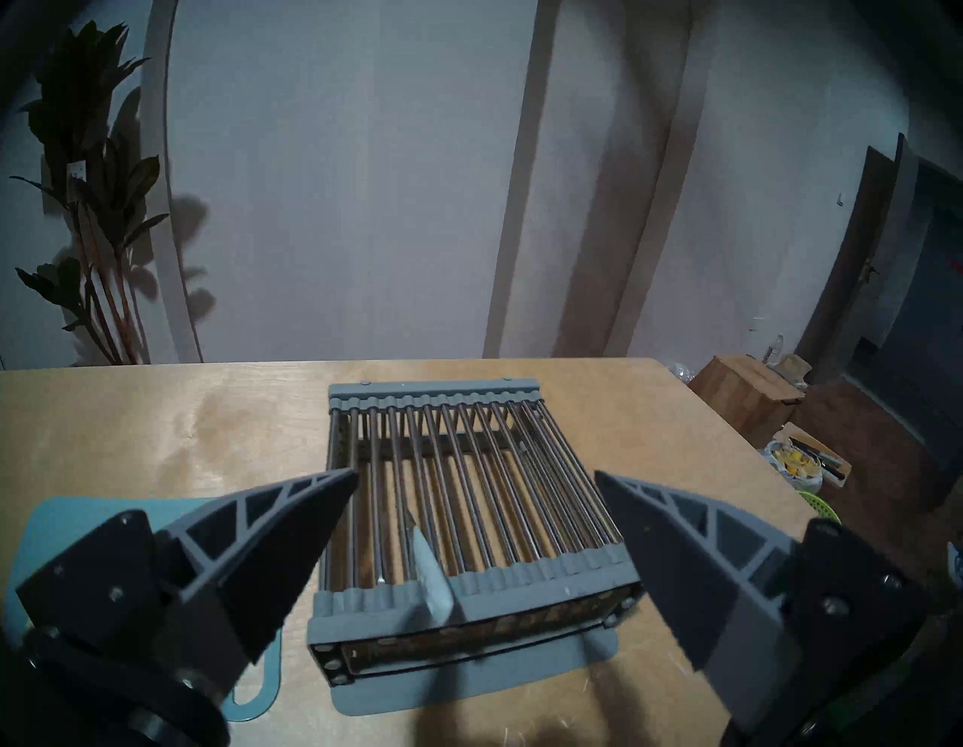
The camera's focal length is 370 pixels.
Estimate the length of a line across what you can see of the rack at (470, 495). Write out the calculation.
Physical size ≈ 25.6 cm
Edge pixels: (470, 380), (476, 693)
Size in pixels = sqrt((476 - 470)^2 + (693 - 380)^2) = 313 px
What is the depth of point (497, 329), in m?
1.884
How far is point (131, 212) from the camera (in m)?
0.989
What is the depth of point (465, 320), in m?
1.610
